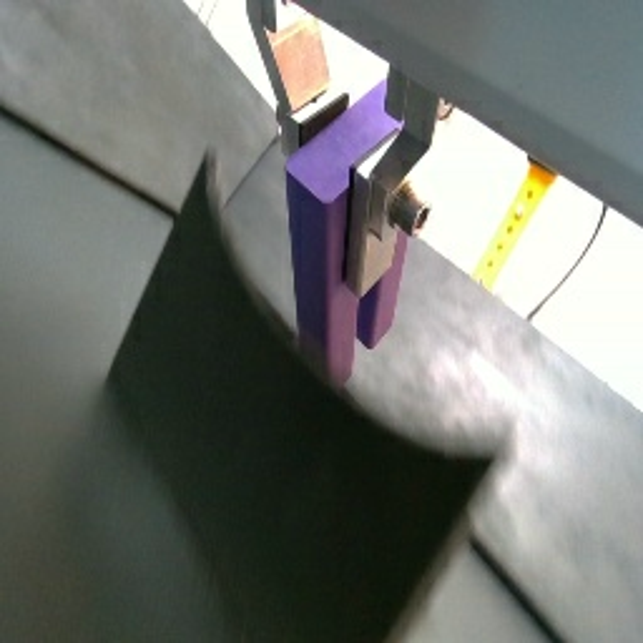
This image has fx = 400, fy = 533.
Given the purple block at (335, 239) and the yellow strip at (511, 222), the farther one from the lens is the yellow strip.
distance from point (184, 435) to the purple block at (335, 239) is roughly 0.068 meters
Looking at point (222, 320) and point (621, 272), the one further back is point (621, 272).
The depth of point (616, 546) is 0.279 meters.
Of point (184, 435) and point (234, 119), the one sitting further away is point (234, 119).
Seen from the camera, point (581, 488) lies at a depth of 0.302 meters.
